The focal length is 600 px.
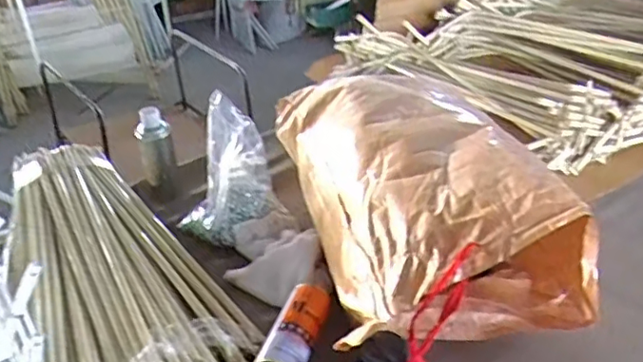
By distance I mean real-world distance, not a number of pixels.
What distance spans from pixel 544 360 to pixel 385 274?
0.25 meters

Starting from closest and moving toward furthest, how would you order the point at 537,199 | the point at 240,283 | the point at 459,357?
the point at 537,199 → the point at 459,357 → the point at 240,283

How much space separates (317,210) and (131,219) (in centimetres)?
33.1

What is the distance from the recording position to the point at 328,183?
1.02 meters

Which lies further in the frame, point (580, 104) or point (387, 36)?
point (387, 36)

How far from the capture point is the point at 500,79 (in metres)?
1.58

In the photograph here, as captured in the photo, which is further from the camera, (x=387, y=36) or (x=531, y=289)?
(x=387, y=36)

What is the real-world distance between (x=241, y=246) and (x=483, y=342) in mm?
456

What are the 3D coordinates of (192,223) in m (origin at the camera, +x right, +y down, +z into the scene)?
(-0.242, 0.080, 1.131)

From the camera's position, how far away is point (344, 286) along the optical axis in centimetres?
89.2

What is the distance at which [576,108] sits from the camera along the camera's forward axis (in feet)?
4.22

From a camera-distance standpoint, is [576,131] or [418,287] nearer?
[418,287]

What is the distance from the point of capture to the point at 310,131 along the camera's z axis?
3.889ft

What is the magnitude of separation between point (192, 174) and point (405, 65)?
82.4 cm

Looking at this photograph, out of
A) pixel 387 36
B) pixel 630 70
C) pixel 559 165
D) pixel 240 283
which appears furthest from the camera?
pixel 387 36

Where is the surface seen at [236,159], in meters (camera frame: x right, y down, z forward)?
(-0.152, -0.039, 1.076)

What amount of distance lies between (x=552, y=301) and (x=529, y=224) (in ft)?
0.73

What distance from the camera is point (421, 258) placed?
78.3 cm

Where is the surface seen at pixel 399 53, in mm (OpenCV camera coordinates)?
(229, -376, 1775)

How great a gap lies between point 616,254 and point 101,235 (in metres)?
0.88

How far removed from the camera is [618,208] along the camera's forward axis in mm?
1130

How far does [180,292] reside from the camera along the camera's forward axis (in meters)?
0.94

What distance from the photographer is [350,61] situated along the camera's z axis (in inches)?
65.81
